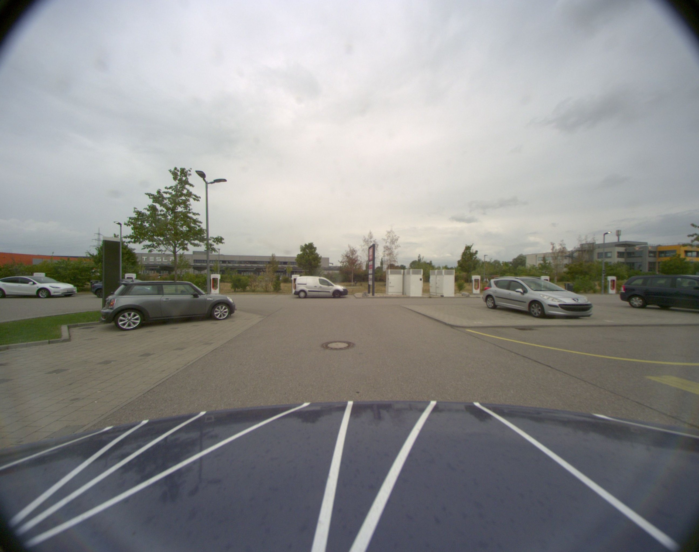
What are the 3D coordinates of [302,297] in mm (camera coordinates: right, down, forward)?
(-3794, 1465, 19362)

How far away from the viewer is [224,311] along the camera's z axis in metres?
8.91

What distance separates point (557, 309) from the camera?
8315mm

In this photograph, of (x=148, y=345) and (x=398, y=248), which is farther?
(x=398, y=248)

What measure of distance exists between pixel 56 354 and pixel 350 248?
1353 inches

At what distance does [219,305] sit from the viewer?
8.70 m

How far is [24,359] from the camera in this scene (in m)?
5.03

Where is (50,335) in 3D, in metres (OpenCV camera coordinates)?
(-8.28, 1.56, 6.77)

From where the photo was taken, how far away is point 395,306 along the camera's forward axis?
43.6ft

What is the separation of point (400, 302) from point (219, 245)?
36.2ft

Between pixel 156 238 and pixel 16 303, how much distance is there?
1455 cm

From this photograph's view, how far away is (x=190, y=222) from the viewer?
35.2ft

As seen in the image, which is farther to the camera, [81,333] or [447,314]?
[447,314]

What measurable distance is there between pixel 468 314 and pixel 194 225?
1296 centimetres

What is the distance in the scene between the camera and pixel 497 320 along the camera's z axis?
30.5 feet

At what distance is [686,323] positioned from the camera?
8.50 metres

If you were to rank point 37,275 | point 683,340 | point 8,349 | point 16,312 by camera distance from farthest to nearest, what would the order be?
point 37,275, point 16,312, point 683,340, point 8,349

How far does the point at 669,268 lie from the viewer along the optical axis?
41.0 metres

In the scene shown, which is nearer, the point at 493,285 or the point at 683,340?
the point at 683,340

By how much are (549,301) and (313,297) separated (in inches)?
632

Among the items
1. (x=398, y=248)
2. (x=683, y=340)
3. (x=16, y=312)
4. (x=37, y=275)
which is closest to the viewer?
(x=683, y=340)

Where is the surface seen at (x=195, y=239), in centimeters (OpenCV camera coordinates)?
(-684, -172, 1082)

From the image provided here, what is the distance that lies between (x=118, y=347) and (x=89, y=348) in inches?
24.2
